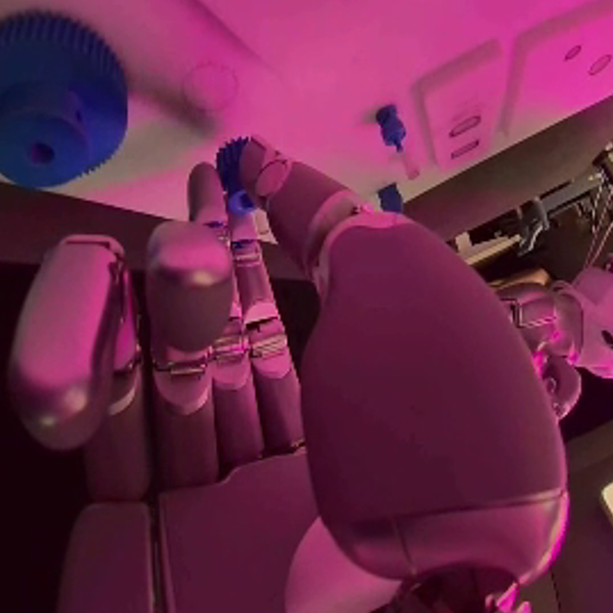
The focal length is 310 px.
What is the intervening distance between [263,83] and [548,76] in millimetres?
184

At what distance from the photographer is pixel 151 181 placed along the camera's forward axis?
0.470ft

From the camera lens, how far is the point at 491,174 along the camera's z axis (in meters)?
0.31

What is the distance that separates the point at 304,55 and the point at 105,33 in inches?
2.70

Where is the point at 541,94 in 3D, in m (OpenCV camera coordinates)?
(0.170, -0.119, 0.160)

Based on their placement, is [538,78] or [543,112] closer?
[538,78]

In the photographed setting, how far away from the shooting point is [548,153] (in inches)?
11.80

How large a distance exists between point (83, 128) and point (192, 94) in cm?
4.6

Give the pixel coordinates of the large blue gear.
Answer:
(44, 99)

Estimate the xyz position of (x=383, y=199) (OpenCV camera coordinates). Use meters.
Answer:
(0.067, -0.074, 0.254)

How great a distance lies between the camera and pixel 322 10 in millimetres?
81

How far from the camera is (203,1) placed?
0.07 metres

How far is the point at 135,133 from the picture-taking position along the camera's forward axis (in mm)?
111

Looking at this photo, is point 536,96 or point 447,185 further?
point 447,185

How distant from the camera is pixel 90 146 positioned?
8.7 cm

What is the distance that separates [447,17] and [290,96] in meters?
0.08

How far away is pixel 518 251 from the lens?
1.37 meters

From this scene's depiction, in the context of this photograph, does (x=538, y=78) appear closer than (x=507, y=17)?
No
